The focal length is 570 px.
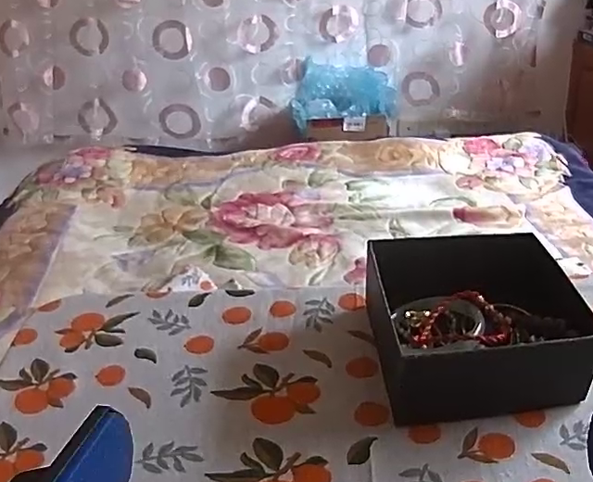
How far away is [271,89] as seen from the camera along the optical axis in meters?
2.119

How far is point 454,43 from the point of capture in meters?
2.047

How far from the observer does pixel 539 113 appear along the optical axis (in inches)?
85.98

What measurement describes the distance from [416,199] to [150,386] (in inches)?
38.57

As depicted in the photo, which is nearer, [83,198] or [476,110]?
[83,198]

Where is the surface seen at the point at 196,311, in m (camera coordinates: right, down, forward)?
(-0.076, 0.053, 0.427)

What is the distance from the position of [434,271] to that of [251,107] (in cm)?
183.6

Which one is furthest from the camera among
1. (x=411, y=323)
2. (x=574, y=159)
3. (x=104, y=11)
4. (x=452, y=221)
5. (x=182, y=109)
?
(x=182, y=109)

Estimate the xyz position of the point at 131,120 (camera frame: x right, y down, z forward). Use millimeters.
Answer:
(-647, -461, 2118)

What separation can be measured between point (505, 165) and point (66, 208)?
108.1 cm

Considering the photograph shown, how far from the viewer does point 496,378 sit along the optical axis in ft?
0.988

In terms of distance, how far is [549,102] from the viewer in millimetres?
2167

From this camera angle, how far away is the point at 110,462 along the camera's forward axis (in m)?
0.105

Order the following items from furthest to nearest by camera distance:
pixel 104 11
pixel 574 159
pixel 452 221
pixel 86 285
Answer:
pixel 104 11
pixel 574 159
pixel 452 221
pixel 86 285

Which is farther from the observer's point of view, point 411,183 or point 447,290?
point 411,183

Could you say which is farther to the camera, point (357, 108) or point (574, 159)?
point (357, 108)

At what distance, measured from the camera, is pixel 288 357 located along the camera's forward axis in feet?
1.247

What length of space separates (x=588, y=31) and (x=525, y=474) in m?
2.261

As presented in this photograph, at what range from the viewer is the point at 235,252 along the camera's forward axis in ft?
3.533

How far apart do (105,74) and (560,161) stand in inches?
63.78

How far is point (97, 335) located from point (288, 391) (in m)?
0.156

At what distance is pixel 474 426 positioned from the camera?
0.313 metres

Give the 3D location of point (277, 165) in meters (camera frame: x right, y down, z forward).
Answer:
(-0.049, -0.190, 1.431)
